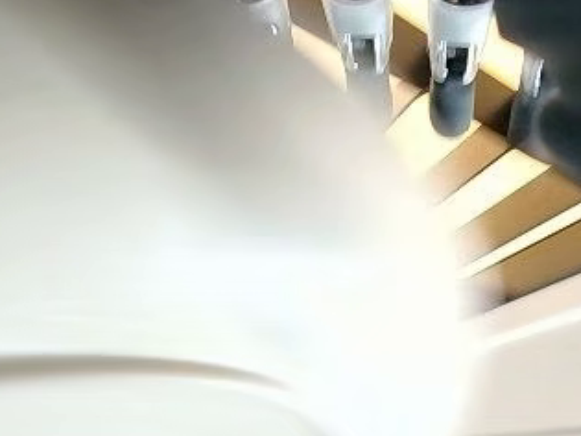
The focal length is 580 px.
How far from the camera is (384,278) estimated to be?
115 mm

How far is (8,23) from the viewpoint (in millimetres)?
92

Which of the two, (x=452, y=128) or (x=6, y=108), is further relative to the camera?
(x=452, y=128)

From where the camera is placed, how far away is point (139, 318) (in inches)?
3.82

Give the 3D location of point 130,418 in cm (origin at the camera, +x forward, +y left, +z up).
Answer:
(11.0, 2.8, -3.6)

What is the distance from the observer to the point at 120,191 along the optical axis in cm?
9.5

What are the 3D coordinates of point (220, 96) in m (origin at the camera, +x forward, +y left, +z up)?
(0.097, 0.011, 0.019)

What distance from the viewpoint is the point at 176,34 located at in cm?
9.3

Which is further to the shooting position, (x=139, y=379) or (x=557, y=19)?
(x=139, y=379)

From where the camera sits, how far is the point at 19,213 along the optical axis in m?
0.091

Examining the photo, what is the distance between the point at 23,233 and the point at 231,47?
4.1 cm

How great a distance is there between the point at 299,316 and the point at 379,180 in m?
0.030

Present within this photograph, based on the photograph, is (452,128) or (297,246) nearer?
(297,246)

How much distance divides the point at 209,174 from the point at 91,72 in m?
0.022

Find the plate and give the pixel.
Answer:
[48,228]

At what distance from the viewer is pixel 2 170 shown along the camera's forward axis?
0.297 ft

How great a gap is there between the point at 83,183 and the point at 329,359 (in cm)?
5.6

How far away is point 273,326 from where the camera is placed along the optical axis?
108 millimetres
